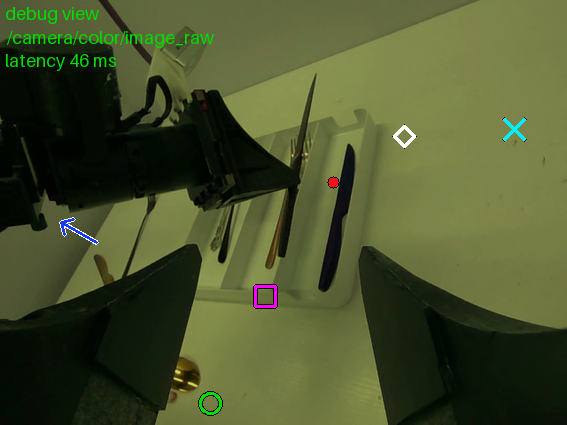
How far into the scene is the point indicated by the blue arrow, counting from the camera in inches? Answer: 30.5 inches
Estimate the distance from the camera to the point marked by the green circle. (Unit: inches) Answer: 14.9 inches
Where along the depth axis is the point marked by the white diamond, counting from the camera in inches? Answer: 17.5 inches
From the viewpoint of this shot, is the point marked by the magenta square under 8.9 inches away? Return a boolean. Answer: false
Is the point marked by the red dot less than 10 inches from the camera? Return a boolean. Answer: false
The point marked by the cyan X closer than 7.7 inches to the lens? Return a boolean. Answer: false
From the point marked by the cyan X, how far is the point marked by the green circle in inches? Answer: 17.3 inches
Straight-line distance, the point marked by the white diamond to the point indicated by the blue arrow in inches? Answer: 29.5 inches
